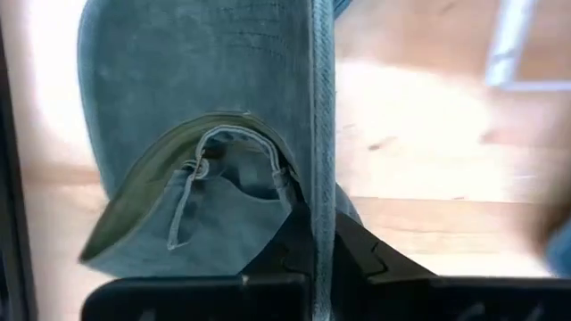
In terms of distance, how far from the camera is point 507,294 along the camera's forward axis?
0.04 metres

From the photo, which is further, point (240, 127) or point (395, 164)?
point (395, 164)

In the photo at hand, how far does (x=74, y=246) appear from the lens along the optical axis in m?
0.20

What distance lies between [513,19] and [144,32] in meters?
0.24

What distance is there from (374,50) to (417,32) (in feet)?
0.10

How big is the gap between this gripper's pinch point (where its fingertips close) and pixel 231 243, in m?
0.10

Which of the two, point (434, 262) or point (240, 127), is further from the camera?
point (434, 262)

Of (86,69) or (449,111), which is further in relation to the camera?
(449,111)

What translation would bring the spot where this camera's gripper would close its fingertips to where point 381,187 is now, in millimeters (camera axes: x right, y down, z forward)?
(60, -1, 106)

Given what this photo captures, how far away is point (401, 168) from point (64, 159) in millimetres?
228

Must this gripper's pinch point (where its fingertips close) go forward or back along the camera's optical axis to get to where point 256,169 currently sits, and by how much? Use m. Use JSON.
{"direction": "forward", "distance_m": 0.066}

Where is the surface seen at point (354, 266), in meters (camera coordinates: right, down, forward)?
(0.015, 0.023, 0.065)

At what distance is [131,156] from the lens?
0.18m

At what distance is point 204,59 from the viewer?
0.17 metres

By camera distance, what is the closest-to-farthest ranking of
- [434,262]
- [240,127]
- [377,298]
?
[377,298] < [240,127] < [434,262]

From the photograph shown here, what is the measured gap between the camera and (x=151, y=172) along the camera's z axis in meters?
0.17

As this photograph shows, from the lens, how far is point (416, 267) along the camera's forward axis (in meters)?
0.06

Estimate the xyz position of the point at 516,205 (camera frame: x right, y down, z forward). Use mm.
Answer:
(188, 35, 236)

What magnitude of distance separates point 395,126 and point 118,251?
0.20 metres

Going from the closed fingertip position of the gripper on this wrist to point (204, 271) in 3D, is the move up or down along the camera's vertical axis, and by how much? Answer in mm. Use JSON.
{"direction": "down", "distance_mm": 51}

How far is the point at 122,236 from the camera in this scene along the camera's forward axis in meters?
0.18

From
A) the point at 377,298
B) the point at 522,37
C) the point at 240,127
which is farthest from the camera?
the point at 522,37

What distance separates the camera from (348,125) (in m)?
0.20

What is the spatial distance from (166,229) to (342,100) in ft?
0.46

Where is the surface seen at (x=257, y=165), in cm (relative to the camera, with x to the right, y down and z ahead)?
(-1.8, 0.1, 17.4)

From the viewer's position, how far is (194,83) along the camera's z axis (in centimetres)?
17.1

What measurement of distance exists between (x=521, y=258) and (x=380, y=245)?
26.3cm
